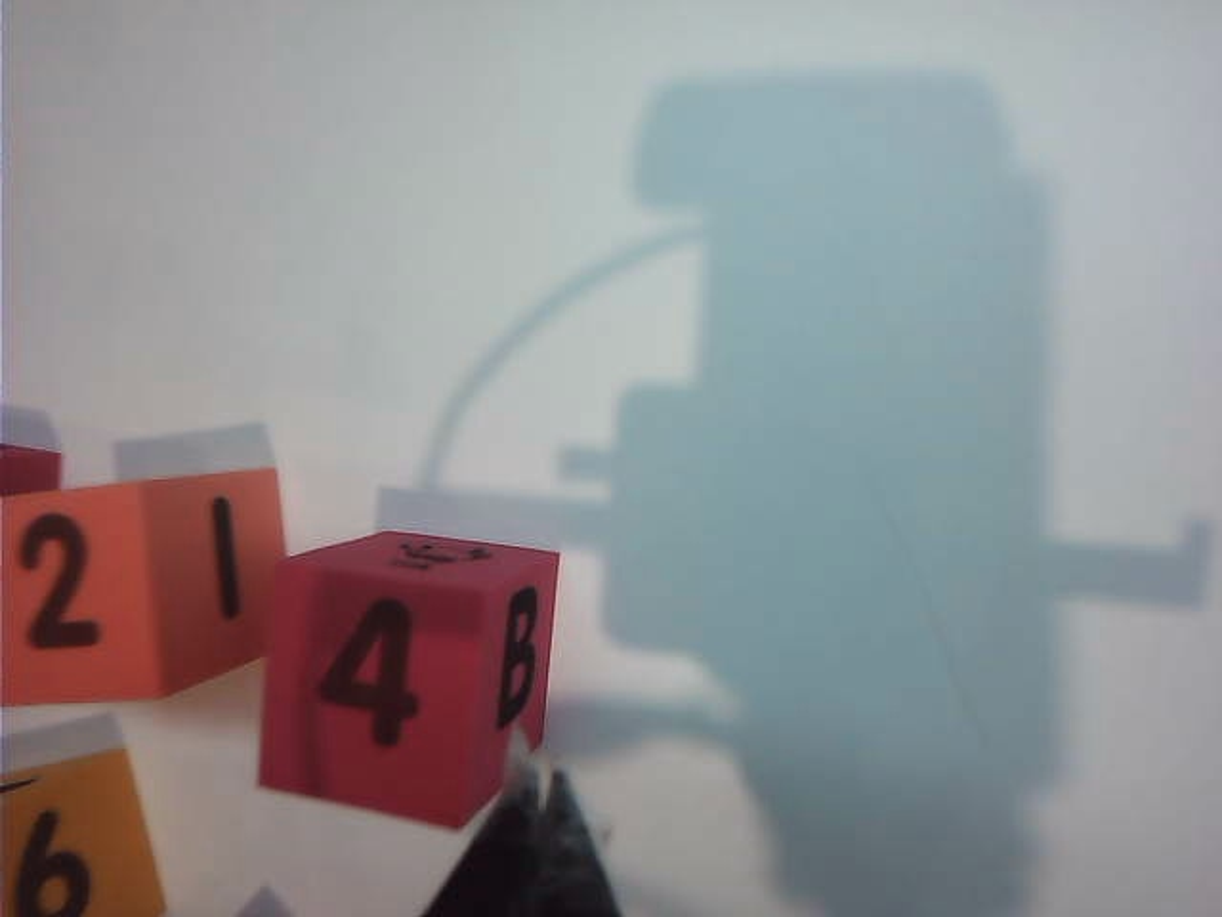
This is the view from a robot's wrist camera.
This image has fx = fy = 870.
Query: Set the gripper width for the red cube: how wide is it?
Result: Approximately 2.7 inches.
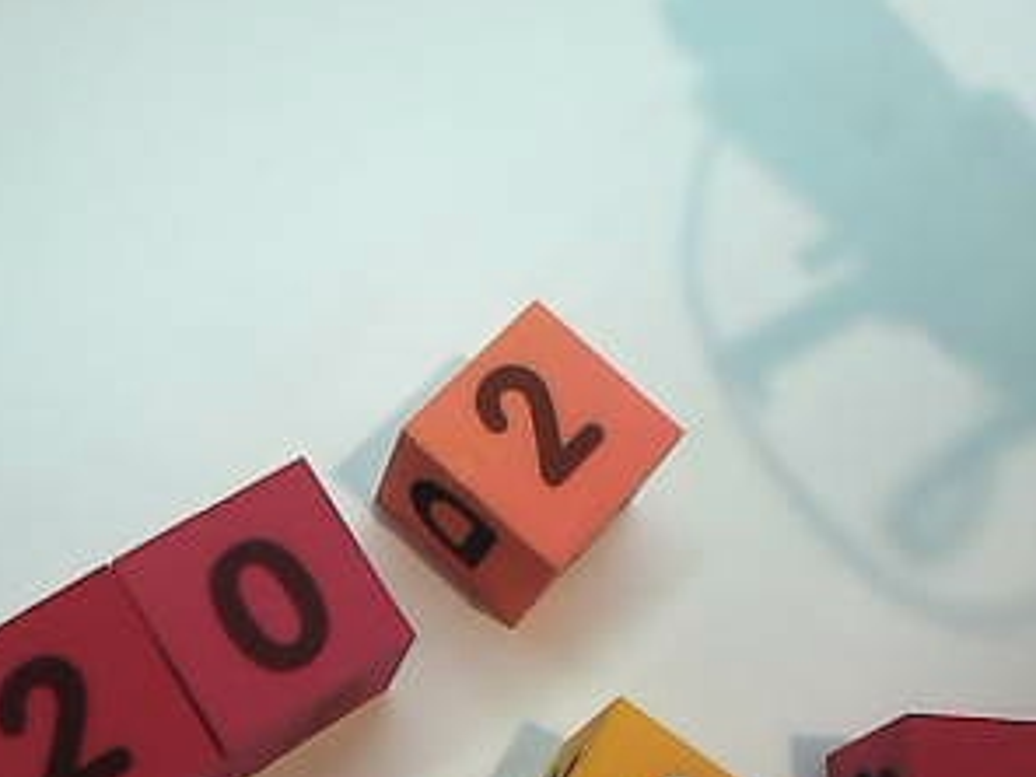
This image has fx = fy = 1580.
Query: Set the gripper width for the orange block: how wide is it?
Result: Approximately 2.8 inches.
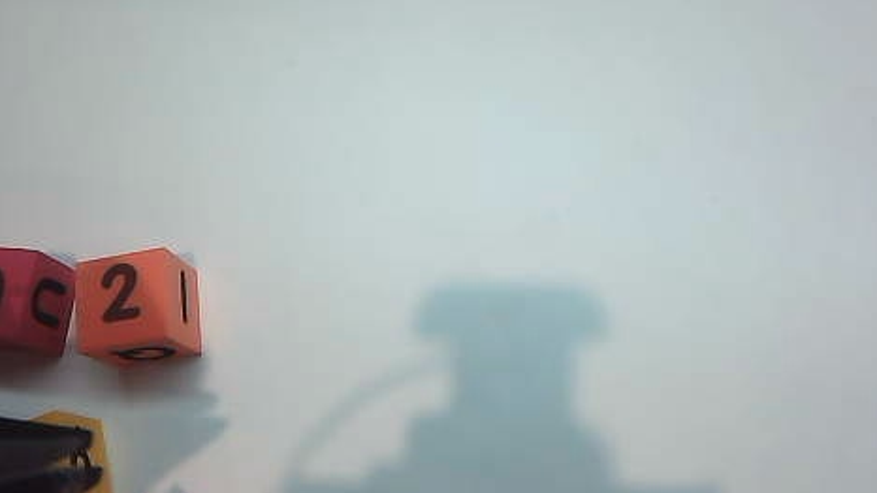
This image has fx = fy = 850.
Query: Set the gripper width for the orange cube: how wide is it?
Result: Approximately 2.6 inches.
